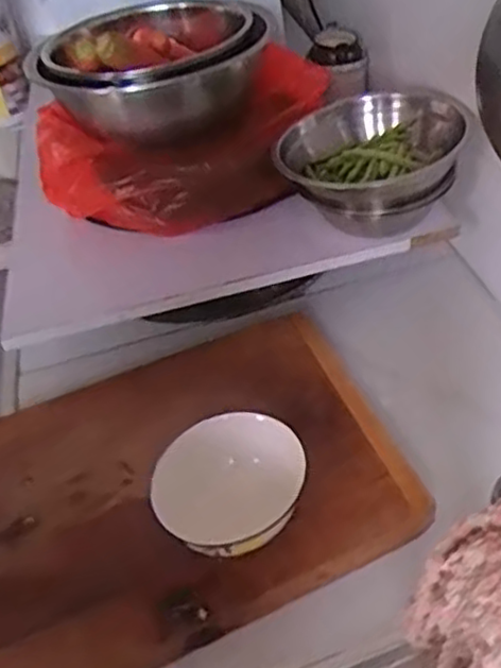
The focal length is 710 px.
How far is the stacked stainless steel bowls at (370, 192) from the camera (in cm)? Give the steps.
Opposite edges: (272, 155), (459, 155)
Real size ≈ 22.7 cm
Size in pixels = 459 − 272 = 187 px
Distance from the camera = focal length × real size ÷ size in pixels = 710 × 22.7 ÷ 187 = 86.2 cm
